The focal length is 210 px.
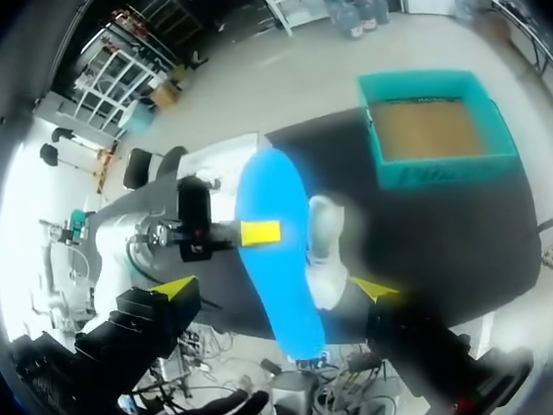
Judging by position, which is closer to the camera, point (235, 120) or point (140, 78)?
point (235, 120)

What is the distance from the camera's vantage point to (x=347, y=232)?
0.530 m

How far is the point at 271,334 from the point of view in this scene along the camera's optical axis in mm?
550

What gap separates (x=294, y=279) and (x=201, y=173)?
591 mm

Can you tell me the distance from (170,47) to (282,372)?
430.5 cm

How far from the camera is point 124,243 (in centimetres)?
24.6

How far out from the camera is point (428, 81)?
396mm

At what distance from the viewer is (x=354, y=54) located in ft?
5.021

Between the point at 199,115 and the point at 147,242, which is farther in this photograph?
the point at 199,115

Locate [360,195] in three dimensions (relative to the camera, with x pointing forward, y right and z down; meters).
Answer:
(0.537, 0.232, -0.033)

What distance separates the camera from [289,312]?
0.209 metres

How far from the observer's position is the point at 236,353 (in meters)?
1.371

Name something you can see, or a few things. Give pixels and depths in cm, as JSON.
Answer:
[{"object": "insole", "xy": [279, 253], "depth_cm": 21.4}, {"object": "open shoebox", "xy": [430, 129], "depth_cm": 46.5}]

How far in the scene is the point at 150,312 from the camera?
0.061 meters

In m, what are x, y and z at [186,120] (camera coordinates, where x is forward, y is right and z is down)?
(2.383, -1.193, -1.144)

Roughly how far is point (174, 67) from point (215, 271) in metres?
3.382

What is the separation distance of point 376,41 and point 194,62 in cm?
290.9

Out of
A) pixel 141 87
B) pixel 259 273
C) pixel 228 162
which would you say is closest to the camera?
pixel 259 273
